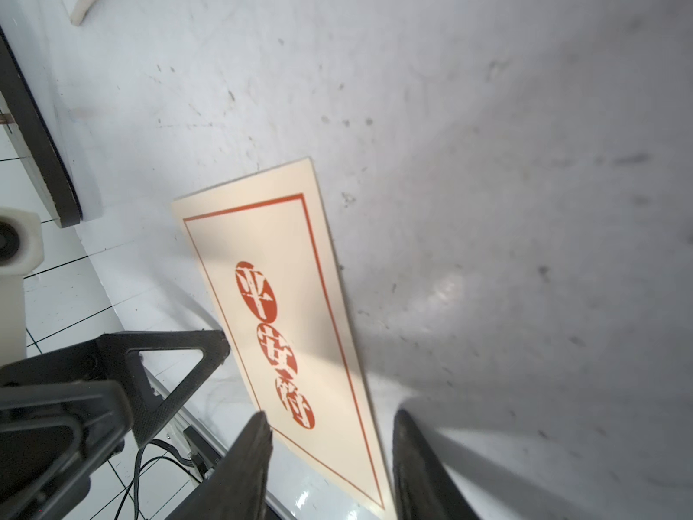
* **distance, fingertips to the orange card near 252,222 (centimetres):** 7.0
